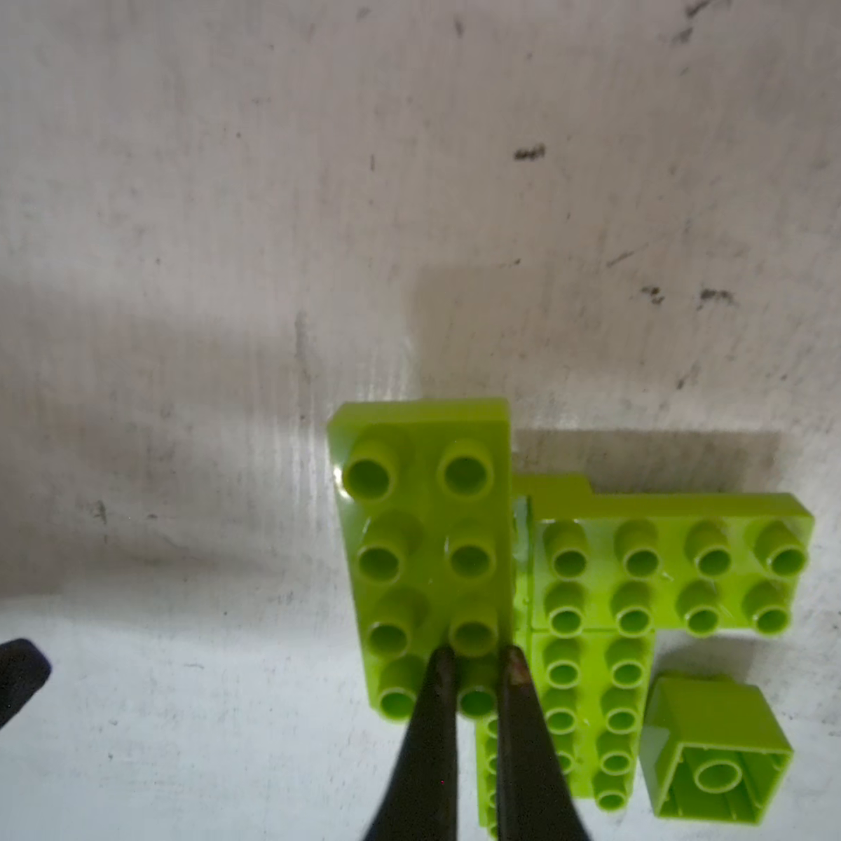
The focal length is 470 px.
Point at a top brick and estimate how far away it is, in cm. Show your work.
Position in the image: (427, 554)
Endpoints: (348, 563), (510, 556)
Apparent span = sqrt((510 - 348)^2 + (563 - 556)^2) = 162 px
True span: about 3.2 cm
Distance = focal length * true span / apparent span = 470 * 3.2 / 162 = 9.3 cm
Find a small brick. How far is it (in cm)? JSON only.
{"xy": [716, 756], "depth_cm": 13.4}
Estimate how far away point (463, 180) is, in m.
0.10
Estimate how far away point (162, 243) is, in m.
0.11
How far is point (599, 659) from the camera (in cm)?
12.2
